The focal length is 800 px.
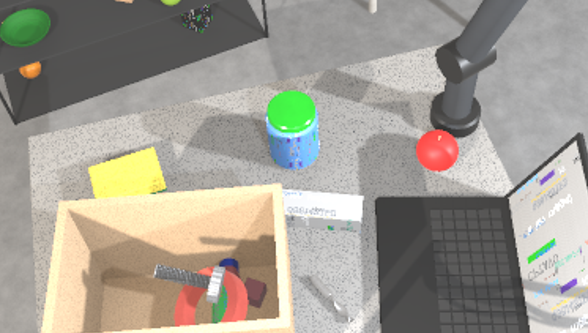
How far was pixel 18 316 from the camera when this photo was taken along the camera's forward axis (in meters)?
2.11

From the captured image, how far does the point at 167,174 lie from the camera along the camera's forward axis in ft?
4.48

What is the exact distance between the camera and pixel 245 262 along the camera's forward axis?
124.8 cm

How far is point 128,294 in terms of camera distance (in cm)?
124.7

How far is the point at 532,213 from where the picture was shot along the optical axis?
1.22m

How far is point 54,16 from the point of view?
93.31 inches

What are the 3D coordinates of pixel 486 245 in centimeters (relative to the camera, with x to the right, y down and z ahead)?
(29.7, 12.0, 125.1)

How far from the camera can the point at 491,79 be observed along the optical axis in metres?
2.46

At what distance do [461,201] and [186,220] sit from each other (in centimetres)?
45.1

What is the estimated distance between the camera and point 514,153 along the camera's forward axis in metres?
2.31

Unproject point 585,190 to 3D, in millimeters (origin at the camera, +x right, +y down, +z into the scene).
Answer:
(401, 32, 1107)

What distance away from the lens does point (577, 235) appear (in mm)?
1105

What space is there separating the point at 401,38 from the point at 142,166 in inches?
56.13

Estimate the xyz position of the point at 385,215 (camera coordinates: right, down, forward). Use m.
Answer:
(0.146, 0.077, 1.288)
